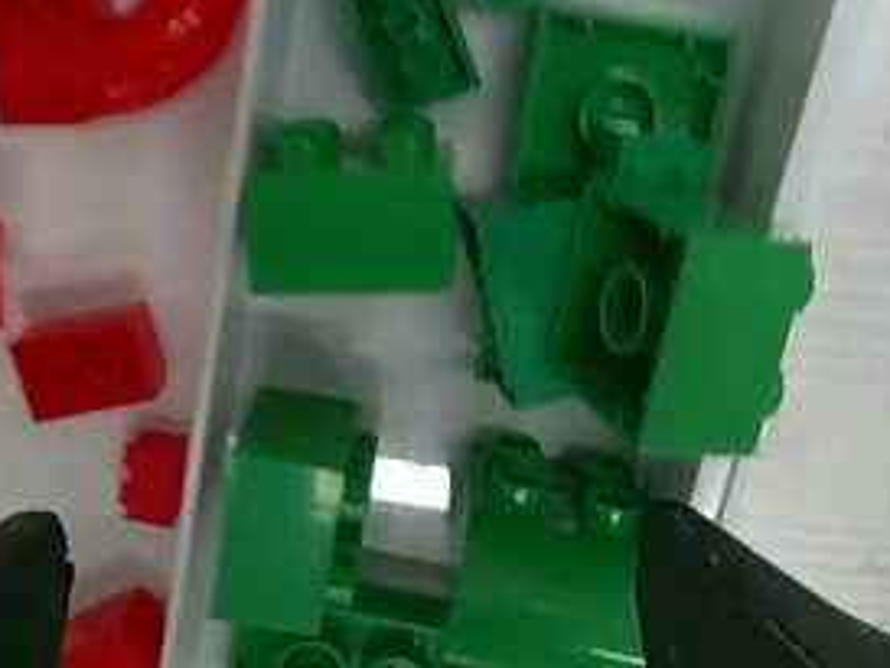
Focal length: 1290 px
1. Measured side to side, is the small green lego at (304, 454) larger than 6 cm? Yes or no?
no
2. What would the small green lego at (304, 454) measure tip to tip (cm)? Round it.
4 cm
3. The green brick at (399, 14) and the small green lego at (304, 454): distance (cm)? Round it.
7 cm
